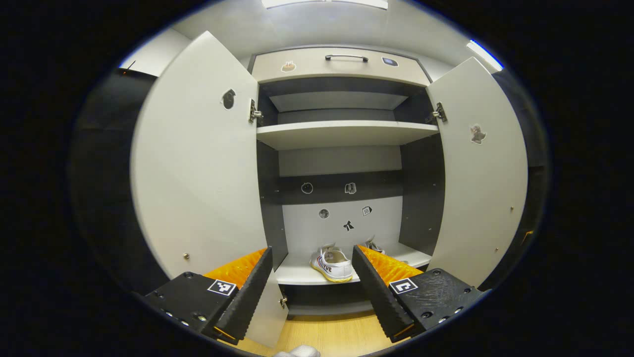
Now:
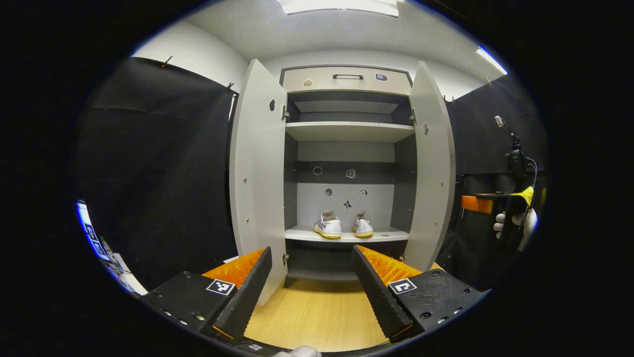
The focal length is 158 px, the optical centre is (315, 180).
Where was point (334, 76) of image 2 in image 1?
[327, 58]
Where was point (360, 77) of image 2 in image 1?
[364, 60]
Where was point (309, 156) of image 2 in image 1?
[295, 170]
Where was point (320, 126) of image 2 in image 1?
[311, 129]
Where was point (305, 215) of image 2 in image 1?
[297, 244]
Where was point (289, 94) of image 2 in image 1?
[261, 84]
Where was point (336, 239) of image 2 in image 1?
[344, 281]
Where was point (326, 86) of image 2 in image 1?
[316, 70]
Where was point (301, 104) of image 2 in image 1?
[280, 100]
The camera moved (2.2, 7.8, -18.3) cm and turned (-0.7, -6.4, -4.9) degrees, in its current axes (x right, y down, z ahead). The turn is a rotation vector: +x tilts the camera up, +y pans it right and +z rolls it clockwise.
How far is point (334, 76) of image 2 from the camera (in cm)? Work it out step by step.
Same point in image 1: (327, 58)
Lens distortion: too large to triangulate
Depth by eye ≈ 45.7 cm
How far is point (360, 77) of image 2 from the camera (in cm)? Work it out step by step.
Same point in image 1: (364, 60)
Lens distortion: too large to triangulate
Depth by eye ≈ 44.7 cm
